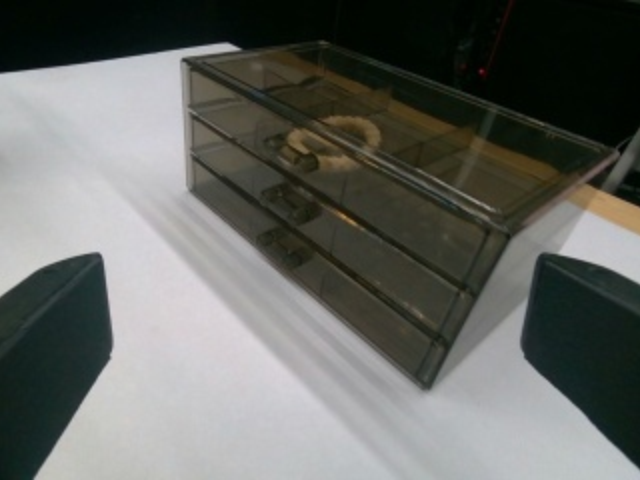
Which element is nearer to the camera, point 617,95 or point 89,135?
point 89,135

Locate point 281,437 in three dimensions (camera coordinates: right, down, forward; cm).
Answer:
(-1.8, 9.1, 19.9)

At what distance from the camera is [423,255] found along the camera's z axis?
0.202 meters

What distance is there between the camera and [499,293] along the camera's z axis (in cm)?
21.8

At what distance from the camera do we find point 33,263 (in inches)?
10.21

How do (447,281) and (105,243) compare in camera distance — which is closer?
(447,281)

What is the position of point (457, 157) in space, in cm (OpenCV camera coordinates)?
(9.3, -5.7, 30.7)

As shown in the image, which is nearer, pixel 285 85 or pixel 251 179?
pixel 251 179

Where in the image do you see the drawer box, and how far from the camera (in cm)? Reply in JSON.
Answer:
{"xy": [377, 191], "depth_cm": 20.8}

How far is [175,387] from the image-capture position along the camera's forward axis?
210 mm

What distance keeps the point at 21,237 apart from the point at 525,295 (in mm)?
334

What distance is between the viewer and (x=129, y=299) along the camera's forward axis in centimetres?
25.0

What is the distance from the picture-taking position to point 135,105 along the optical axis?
469 millimetres

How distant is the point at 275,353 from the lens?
0.773ft

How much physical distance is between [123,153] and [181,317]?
0.212 m

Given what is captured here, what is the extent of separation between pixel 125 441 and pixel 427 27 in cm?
189.0

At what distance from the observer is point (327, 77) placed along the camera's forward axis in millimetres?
366

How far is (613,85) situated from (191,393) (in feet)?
5.970
